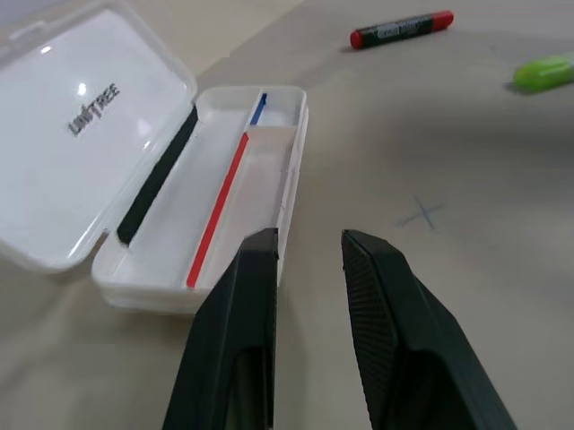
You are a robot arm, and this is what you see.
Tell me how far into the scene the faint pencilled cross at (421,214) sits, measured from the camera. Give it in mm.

It's 185 mm away.

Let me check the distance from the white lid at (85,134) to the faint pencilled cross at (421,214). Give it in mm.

181 mm

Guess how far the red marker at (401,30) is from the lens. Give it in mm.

It's 353 mm away.

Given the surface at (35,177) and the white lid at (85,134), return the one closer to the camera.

the surface at (35,177)

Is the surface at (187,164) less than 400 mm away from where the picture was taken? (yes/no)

Yes.

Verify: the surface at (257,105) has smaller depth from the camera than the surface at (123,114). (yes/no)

No.

